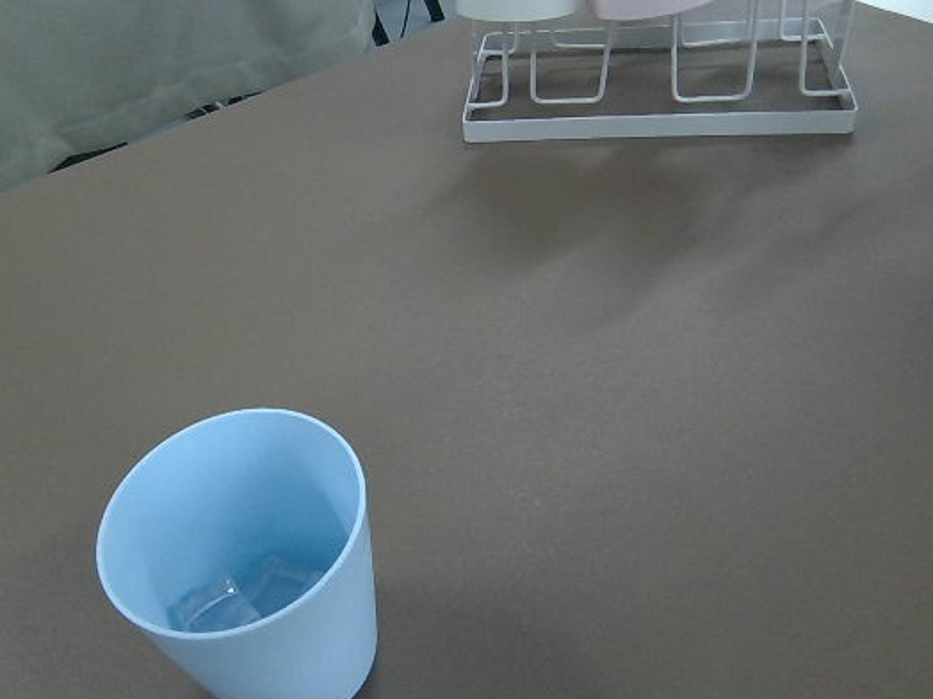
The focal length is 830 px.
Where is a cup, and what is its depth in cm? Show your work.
Location: (234, 534)
Opposite edges: (152, 452), (373, 656)
Size in pixels = sqrt((373 - 152)**2 + (656 - 452)**2) = 301 px
Actual size ~ 9.7 cm
Distance = focal length * actual size / size in pixels = 830 * 9.7 / 301 = 26.7 cm
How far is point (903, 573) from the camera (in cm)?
27.8
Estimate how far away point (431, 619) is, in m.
0.291
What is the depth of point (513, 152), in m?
0.509
